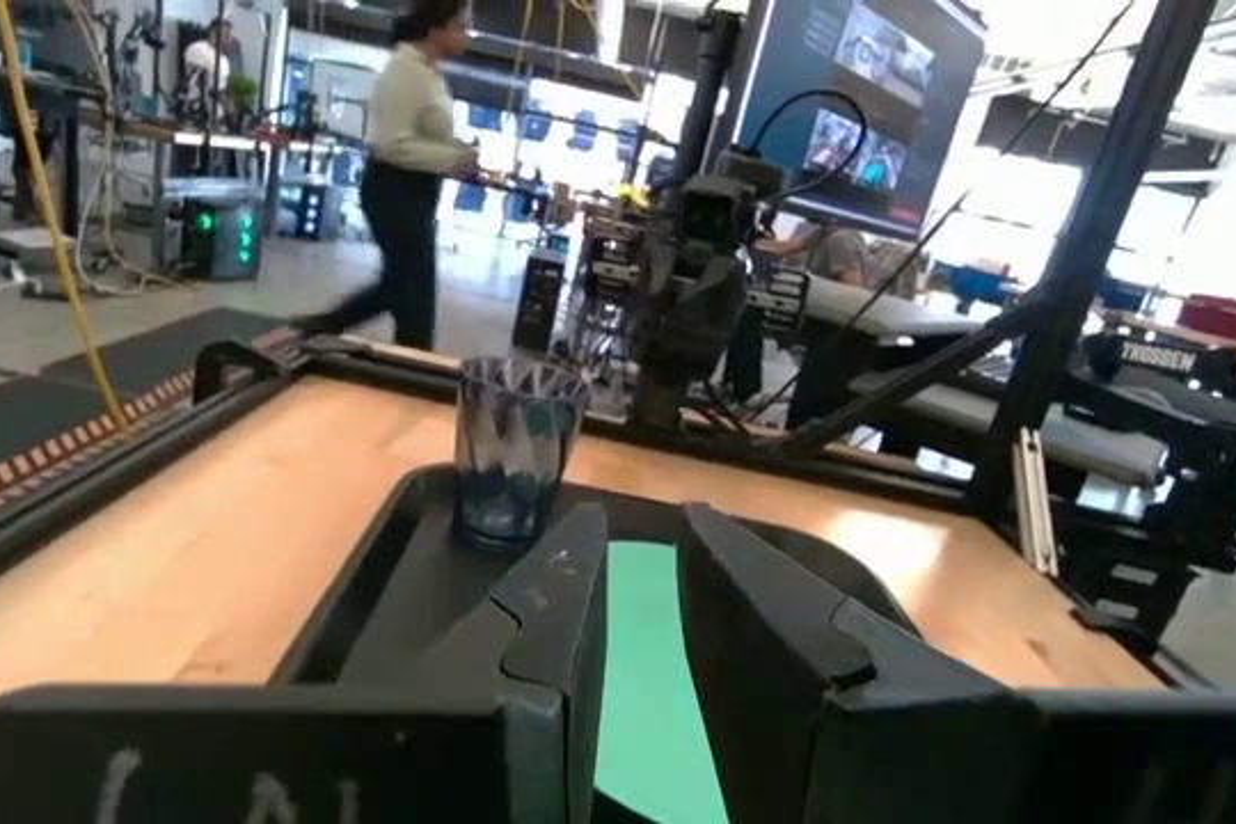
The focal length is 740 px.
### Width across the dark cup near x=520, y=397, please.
Somewhere near 7.8 centimeters.

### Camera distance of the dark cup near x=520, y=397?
Depth: 47.5 centimeters.

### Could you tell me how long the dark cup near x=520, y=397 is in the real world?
My estimate is 13.5 centimeters.

